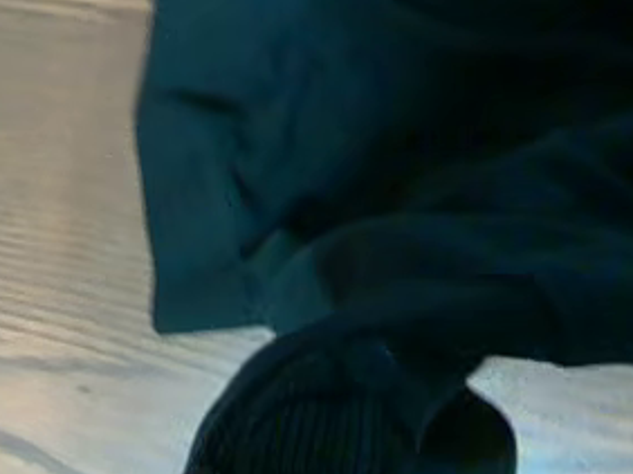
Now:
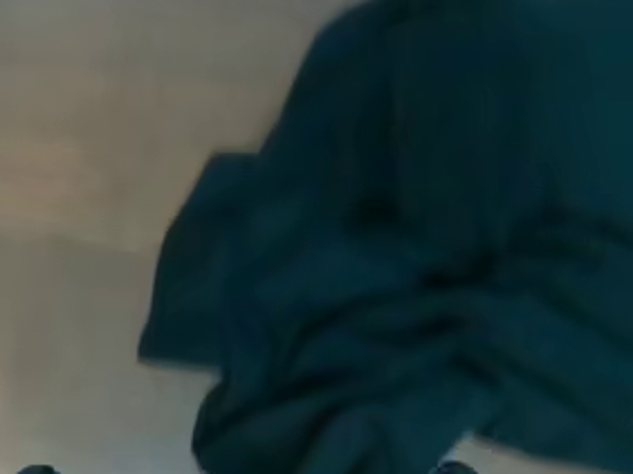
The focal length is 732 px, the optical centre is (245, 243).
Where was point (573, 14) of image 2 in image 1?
out of view
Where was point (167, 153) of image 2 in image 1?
out of view
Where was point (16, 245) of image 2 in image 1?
[67, 29]
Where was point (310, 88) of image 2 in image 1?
out of view
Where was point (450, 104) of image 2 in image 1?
out of view
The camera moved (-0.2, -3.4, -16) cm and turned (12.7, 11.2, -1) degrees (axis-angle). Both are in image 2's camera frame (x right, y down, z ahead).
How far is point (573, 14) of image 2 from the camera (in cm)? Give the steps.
In image 1: out of view, so can't triangulate
Depth ≈ 55.8 cm
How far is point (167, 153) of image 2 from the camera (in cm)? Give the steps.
In image 1: out of view, so can't triangulate
Depth ≈ 56.5 cm
